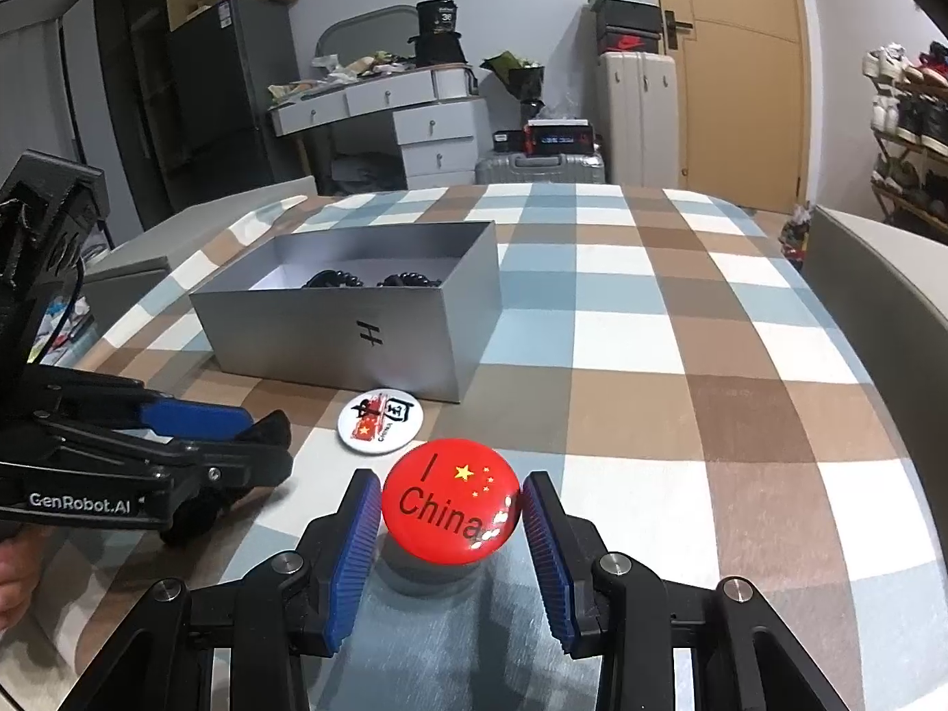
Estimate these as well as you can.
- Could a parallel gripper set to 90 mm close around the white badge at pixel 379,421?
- yes
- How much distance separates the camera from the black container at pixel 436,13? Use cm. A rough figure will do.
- The camera is 124 cm from the black container at pixel 436,13.
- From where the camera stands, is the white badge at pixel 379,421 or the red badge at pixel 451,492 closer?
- Looks like the red badge.
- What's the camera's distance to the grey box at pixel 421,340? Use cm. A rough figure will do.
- About 20 cm from the camera.
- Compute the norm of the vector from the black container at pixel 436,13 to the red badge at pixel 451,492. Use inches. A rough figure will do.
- It's about 73 in.
